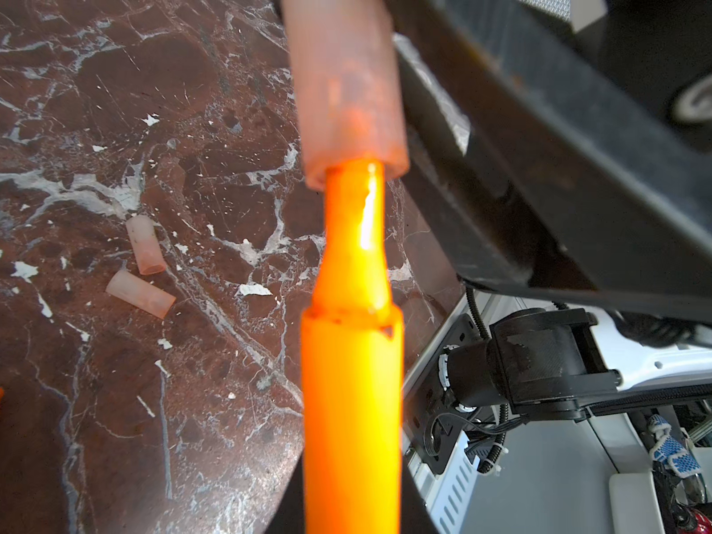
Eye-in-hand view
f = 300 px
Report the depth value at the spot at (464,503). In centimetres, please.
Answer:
30.5 centimetres.
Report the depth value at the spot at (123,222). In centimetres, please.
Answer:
20.9 centimetres.
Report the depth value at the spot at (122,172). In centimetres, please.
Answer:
22.0 centimetres.
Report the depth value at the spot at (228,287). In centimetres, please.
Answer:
23.8 centimetres.
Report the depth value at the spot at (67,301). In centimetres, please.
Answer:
17.4 centimetres.
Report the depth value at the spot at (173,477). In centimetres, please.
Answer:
17.5 centimetres.
